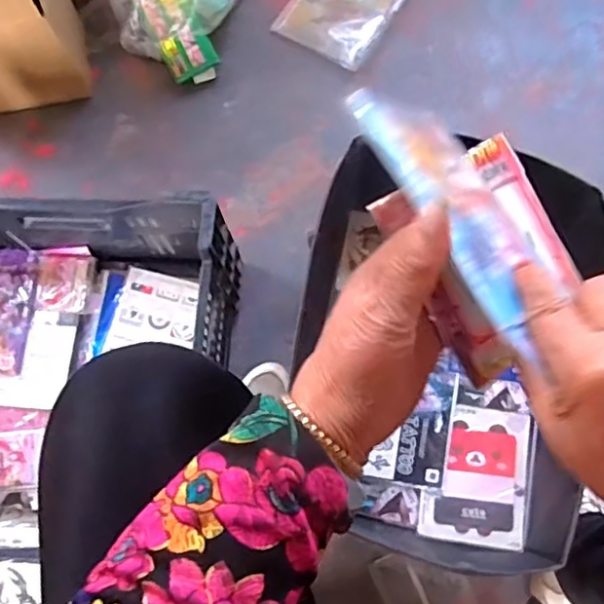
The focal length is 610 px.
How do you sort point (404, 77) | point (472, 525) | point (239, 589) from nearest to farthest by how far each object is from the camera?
1. point (239, 589)
2. point (472, 525)
3. point (404, 77)

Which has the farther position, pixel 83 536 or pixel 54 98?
pixel 54 98

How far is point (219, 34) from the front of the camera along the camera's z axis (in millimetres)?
990

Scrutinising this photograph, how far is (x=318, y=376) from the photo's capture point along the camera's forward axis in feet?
0.96

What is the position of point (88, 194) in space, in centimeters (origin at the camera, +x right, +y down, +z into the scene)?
(-31.7, -15.6, 94.4)

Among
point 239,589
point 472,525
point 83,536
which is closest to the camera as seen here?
point 239,589

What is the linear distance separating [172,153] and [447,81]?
1.396ft

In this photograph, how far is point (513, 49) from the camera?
97.9 centimetres

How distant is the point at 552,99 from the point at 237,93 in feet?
1.55

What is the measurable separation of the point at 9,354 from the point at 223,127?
45.3 cm

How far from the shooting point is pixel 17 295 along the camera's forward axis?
0.81m

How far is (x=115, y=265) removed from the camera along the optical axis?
2.770 feet

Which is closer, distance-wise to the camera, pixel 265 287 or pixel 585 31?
pixel 265 287

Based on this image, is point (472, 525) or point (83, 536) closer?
point (83, 536)

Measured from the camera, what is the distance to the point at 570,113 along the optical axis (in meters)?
0.92

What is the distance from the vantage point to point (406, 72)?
94.3cm

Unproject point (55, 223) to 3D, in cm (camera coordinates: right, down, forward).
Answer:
(-30.4, -9.4, 78.1)

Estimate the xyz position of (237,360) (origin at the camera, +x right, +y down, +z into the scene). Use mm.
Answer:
(-87, 82, 828)

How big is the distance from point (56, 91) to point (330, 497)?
856 mm

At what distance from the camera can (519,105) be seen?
936 millimetres

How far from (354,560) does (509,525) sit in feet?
0.63

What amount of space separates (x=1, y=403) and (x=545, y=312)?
718 mm

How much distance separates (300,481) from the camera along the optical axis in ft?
0.90
